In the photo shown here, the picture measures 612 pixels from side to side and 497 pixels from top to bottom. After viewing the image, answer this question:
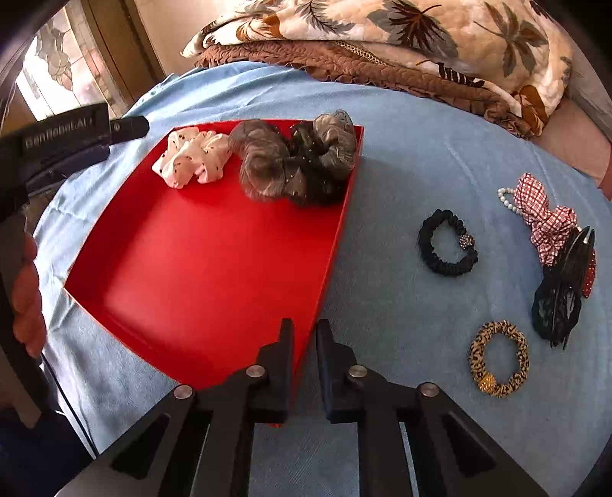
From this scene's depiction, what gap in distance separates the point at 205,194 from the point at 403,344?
0.21 metres

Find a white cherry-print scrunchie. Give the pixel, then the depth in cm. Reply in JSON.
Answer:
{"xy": [191, 157], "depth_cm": 17.6}

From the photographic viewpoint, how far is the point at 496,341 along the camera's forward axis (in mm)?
120

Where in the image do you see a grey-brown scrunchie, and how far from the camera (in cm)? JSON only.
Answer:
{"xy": [294, 161], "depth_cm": 15.2}

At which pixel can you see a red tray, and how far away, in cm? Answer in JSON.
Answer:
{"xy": [210, 268], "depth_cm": 16.7}

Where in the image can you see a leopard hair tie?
(499, 358)

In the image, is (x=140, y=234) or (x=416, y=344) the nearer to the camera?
(x=416, y=344)

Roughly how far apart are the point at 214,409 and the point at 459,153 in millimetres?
313

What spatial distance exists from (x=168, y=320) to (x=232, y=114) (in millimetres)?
293

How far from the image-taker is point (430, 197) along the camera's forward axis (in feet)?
0.60

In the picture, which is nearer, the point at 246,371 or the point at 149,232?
the point at 246,371

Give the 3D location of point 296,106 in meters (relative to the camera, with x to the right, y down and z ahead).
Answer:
(-0.008, -0.221, 0.275)

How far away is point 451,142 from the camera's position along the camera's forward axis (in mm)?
218

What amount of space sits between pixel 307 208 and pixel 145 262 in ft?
0.49

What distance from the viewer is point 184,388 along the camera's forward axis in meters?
0.06

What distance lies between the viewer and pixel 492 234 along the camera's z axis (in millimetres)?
159

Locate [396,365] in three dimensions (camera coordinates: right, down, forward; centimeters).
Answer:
(5.8, 6.2, 12.6)

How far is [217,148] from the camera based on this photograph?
0.20 metres

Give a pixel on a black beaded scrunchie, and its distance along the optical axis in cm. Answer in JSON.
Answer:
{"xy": [447, 243], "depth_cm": 16.1}

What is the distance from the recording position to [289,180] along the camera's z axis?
0.15 m

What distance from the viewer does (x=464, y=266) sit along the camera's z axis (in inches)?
5.67
